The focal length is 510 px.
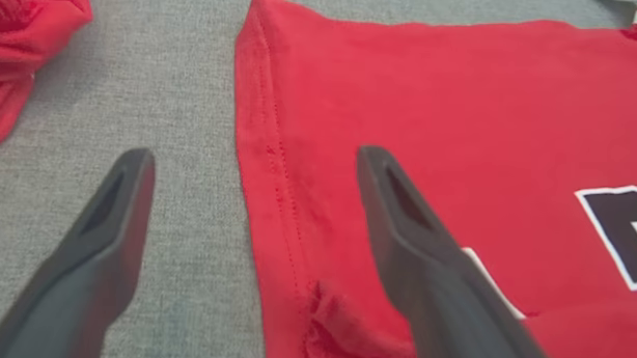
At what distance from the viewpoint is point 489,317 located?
0.235 ft

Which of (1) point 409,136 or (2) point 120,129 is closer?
(2) point 120,129

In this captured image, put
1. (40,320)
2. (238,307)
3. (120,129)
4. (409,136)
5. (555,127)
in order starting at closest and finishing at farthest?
(40,320) → (238,307) → (120,129) → (409,136) → (555,127)

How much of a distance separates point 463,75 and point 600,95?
0.073m

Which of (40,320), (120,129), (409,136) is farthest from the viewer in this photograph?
(409,136)

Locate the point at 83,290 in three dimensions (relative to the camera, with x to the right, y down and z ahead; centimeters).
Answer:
(-3.4, 1.6, 7.3)

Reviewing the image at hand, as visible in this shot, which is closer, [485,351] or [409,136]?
[485,351]

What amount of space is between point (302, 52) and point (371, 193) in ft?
0.449

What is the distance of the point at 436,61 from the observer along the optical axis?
25.2 centimetres

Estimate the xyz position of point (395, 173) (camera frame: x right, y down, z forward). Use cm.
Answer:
(1.4, -0.1, 9.7)

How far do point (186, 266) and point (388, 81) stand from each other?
125 mm

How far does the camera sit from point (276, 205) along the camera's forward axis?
184mm

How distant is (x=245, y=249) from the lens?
0.176 m

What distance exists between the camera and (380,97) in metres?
0.228

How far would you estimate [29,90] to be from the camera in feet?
0.599

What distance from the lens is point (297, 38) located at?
224 millimetres

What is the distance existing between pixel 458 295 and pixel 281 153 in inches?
5.00

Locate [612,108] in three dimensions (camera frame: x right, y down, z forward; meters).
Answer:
(0.144, -0.035, 0.261)

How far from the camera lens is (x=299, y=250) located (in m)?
0.177

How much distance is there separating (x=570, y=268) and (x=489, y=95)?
86 mm

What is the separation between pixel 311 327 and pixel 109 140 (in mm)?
99

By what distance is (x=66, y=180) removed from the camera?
0.173 m

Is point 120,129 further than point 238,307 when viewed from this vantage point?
Yes
